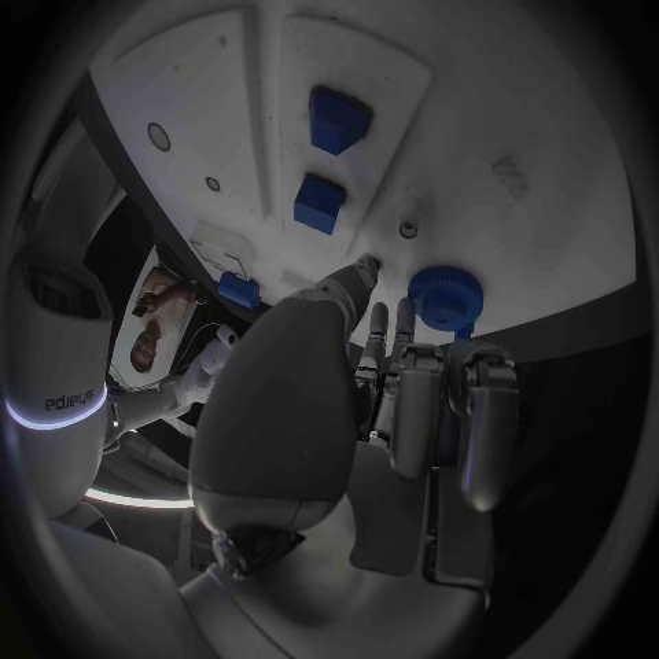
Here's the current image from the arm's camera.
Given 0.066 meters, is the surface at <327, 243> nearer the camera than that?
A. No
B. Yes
A
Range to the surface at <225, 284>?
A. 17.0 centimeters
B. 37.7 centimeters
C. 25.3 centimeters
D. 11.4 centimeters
C
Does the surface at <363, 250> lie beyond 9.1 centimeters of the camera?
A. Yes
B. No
A
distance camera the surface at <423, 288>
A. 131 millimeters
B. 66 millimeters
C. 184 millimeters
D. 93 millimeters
A
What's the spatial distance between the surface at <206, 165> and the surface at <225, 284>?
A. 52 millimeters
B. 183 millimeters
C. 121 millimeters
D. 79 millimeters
B
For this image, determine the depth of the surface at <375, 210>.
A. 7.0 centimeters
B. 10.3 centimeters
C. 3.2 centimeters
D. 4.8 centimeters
B
